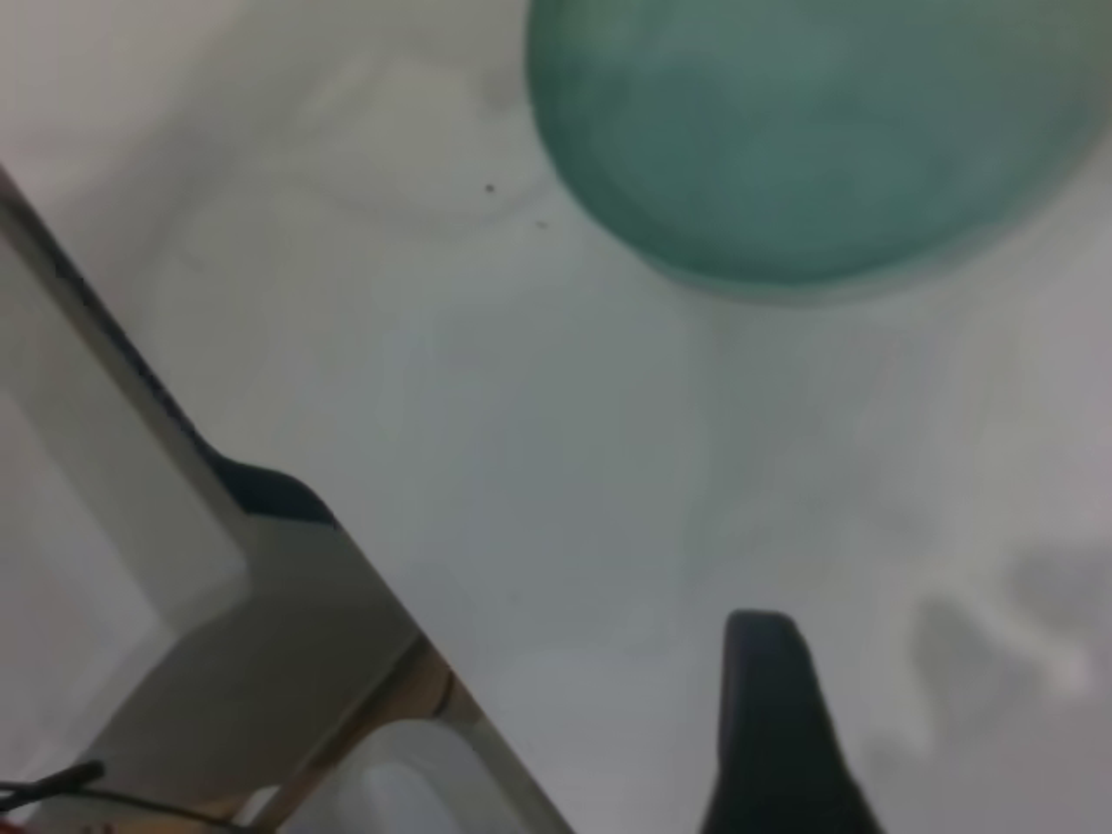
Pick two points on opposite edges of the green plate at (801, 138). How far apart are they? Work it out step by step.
Real size ≈ 17.8 cm
Edge pixels: (544, 145), (1092, 145)
Apparent size = 1092 - 544 = 548 px
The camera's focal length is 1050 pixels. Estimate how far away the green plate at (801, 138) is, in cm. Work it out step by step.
Distance = focal length × real size / apparent size = 1050 × 17.8 / 548 = 34.1 cm
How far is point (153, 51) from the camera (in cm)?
50.2
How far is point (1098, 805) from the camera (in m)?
0.292
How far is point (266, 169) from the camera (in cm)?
45.9
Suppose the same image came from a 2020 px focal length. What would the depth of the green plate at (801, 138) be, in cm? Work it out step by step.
Distance = focal length × real size / apparent size = 2020 × 17.8 / 548 = 65.6 cm
